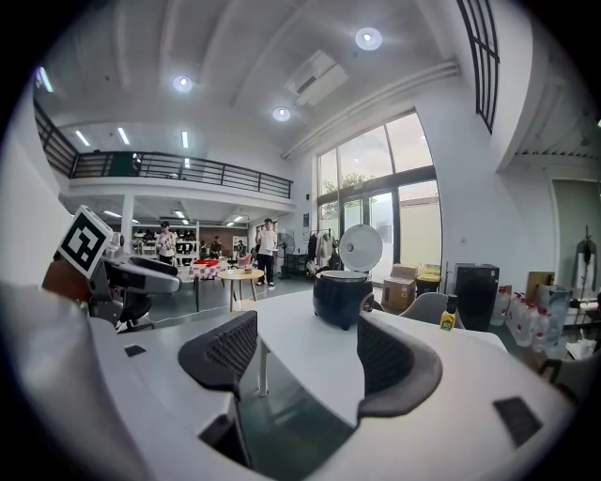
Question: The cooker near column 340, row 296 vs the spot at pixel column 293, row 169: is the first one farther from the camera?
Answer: no

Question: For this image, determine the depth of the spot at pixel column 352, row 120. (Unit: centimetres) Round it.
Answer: 382cm

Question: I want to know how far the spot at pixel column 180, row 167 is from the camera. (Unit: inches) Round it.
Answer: 156in

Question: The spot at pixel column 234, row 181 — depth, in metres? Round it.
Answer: 5.06m

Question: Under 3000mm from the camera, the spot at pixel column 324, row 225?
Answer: no

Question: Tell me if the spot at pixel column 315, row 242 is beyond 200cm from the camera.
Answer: yes

